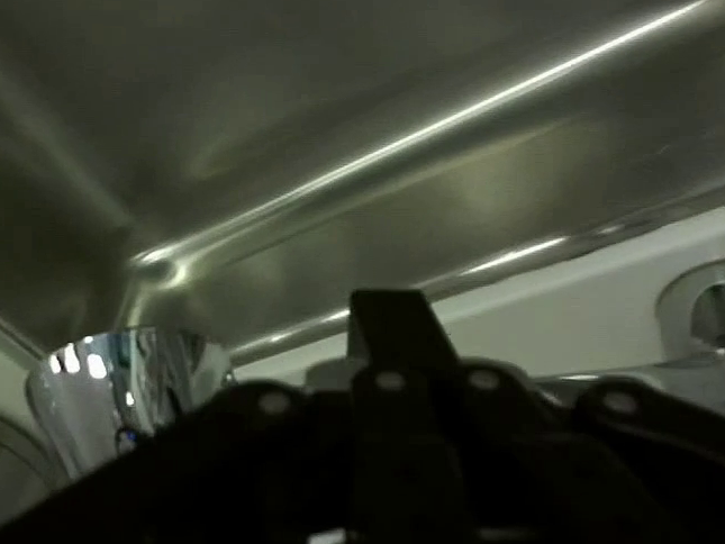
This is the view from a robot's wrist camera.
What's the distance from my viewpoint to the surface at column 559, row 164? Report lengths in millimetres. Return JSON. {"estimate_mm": 428}
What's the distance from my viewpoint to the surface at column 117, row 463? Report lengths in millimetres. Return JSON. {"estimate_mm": 103}
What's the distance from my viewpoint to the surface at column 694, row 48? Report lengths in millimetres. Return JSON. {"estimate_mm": 415}
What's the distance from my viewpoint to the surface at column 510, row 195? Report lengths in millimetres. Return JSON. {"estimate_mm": 434}
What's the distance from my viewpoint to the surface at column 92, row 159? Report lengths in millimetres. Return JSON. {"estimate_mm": 526}
